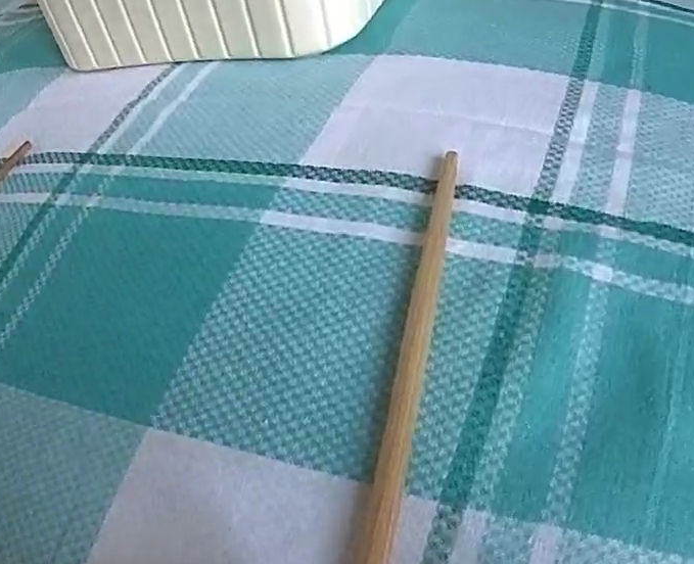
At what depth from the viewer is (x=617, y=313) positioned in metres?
0.156

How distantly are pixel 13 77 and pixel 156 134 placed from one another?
15.5cm

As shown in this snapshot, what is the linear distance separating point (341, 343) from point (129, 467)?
2.47 inches

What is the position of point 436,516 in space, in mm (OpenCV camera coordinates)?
(19, 50, 128)

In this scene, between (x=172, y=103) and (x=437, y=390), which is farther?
(x=172, y=103)

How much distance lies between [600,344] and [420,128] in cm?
10.0

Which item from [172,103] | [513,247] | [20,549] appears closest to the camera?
[20,549]

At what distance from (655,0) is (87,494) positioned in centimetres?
32.2

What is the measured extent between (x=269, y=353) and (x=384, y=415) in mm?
36

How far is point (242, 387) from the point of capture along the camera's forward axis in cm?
15.7

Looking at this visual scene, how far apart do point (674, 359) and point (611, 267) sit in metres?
0.032

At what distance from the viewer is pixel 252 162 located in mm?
214

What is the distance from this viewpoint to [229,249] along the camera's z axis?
7.42 inches

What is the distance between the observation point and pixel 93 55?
28.0 centimetres

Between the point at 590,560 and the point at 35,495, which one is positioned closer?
the point at 590,560

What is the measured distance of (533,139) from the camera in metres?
0.202

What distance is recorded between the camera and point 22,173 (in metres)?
0.243

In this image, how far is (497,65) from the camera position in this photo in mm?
234

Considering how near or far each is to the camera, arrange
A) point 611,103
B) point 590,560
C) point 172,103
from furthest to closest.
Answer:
point 172,103
point 611,103
point 590,560

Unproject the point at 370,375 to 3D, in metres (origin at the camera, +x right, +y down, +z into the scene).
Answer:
(0.006, 0.023, 0.154)

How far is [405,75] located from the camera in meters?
0.236

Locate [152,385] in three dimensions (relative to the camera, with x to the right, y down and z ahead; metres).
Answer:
(-0.052, 0.026, 0.162)

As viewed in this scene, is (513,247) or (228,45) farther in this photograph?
(228,45)
